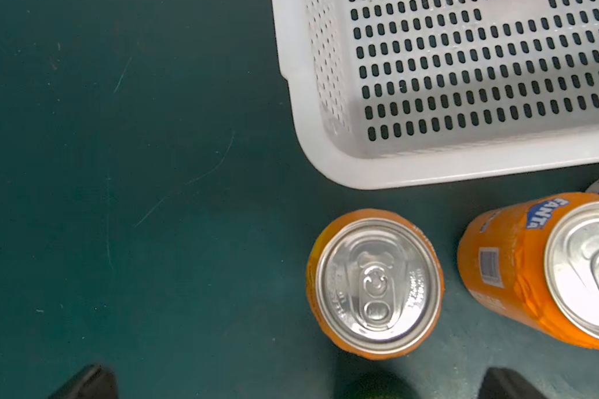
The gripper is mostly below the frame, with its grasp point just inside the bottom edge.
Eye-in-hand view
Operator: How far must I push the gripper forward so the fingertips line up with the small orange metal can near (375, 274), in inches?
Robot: Approximately 2.8 in
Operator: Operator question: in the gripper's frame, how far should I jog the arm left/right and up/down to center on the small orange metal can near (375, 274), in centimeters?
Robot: 3.4 cm to the right and 2.8 cm down
